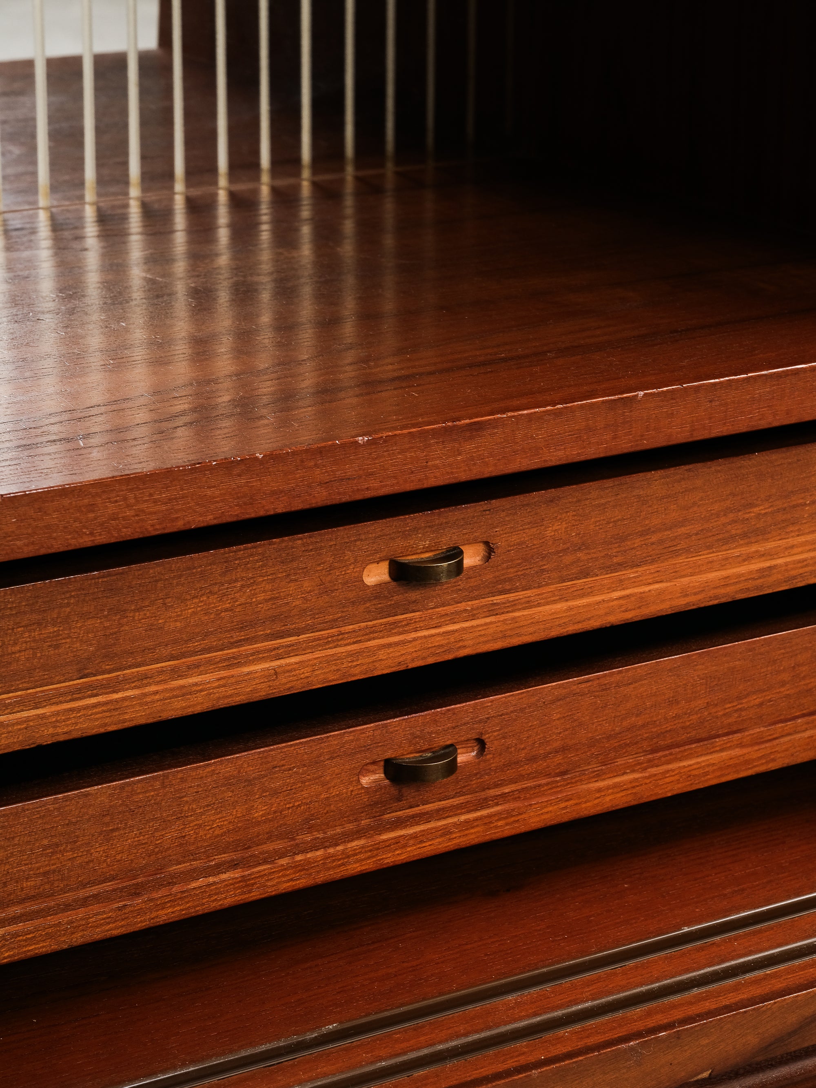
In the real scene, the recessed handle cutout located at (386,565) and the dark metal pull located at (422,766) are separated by 0.10 m, point to point.
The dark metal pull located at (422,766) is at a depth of 0.95 m.
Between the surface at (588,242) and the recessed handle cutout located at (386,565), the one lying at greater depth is the surface at (588,242).
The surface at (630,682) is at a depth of 0.99 m.
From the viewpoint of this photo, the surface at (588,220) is 1.19 m away.
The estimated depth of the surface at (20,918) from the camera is 0.90 m.
